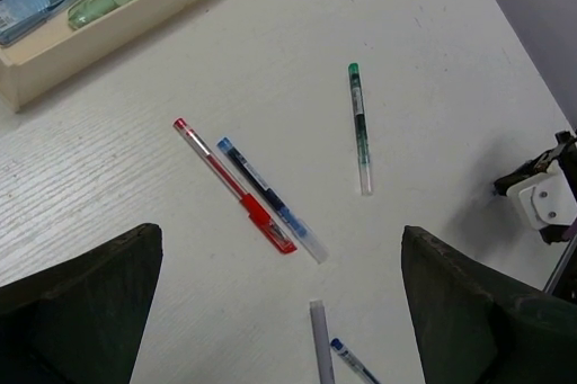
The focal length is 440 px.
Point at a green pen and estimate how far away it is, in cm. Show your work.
Position in the image: (360, 127)
Edge pixels: (353, 63), (367, 195)
Apparent size = √((367 - 353)² + (195 - 63)²) = 133 px
Real size ≈ 14.3 cm
Distance from the camera = focal length · real size / apparent size = 440 · 14.3 / 133 = 47.3 cm
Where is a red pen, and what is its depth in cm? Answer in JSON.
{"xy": [233, 185], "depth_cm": 37.4}
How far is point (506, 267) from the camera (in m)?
0.535
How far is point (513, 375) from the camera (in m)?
0.071
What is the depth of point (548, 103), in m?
0.665
